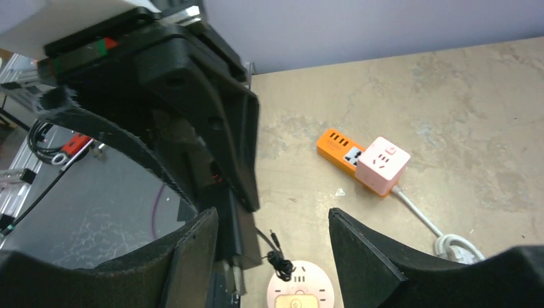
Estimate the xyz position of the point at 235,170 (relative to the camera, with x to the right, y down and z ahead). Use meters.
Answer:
(-0.024, 0.007, 0.162)

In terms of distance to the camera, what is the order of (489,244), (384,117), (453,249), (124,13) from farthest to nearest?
1. (384,117)
2. (489,244)
3. (453,249)
4. (124,13)

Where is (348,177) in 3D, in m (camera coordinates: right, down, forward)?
(0.133, 0.036, 0.524)

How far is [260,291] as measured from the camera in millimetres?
450

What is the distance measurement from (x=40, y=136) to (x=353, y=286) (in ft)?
2.885

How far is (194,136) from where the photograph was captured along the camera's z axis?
196 mm

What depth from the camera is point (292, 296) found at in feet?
1.191

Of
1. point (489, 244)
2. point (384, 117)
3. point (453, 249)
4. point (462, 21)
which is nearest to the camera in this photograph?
point (453, 249)

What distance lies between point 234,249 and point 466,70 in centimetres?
67.4

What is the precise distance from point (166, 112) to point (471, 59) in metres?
0.695

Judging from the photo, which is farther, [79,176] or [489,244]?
[79,176]

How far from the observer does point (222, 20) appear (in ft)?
2.031

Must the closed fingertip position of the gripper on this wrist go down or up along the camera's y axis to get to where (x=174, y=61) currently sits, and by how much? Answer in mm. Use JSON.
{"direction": "up", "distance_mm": 62}

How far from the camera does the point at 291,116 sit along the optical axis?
619 mm

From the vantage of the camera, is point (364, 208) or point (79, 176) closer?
point (364, 208)

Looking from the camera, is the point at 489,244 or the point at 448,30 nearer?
the point at 489,244

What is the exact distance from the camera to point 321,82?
655mm

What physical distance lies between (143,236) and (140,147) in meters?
0.446

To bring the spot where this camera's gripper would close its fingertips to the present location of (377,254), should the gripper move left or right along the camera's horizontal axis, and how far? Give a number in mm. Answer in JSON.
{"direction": "right", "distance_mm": 28}

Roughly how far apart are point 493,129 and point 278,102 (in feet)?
1.421

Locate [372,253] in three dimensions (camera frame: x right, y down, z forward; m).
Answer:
(0.026, 0.026, 0.075)

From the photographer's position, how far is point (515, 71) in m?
0.580

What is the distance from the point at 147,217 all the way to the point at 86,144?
0.870ft

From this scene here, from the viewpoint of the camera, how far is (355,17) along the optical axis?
610mm

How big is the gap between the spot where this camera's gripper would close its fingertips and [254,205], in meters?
0.040

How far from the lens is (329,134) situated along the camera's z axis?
0.539 metres

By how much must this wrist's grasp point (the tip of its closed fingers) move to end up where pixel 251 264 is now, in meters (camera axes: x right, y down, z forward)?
(-0.013, 0.035, 0.014)
